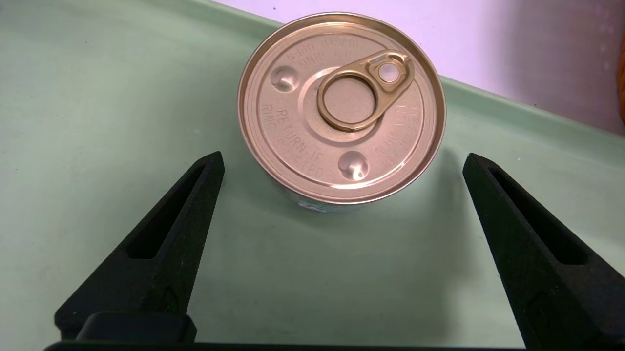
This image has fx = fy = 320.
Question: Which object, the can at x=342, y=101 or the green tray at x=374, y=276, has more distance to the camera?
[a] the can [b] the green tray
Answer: b

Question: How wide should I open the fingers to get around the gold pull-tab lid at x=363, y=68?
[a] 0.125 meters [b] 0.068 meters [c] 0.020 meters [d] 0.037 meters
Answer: c

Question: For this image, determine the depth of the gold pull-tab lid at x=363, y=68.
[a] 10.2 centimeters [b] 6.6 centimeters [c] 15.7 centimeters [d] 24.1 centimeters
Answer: a

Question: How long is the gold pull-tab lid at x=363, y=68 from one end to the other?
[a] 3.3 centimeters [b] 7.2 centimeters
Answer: a

